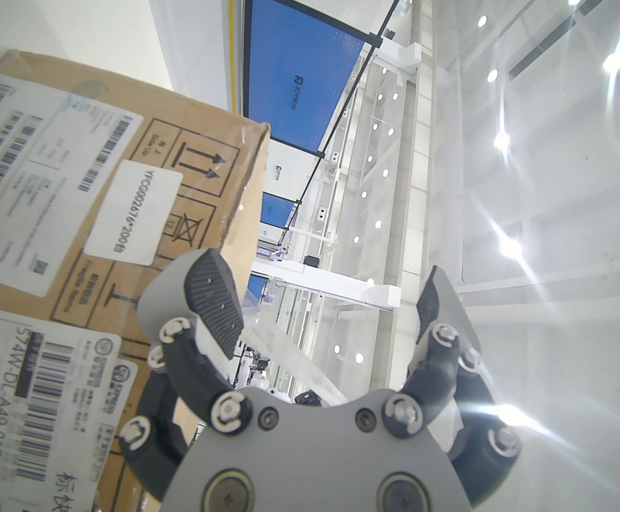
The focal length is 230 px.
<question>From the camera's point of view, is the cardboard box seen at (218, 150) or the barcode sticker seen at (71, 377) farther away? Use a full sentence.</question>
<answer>For the barcode sticker seen at (71, 377) versus the cardboard box seen at (218, 150), the deeper object is the cardboard box.</answer>
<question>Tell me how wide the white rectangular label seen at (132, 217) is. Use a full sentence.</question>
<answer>Edge to edge, the white rectangular label seen at (132, 217) spans 1.1 in.</answer>
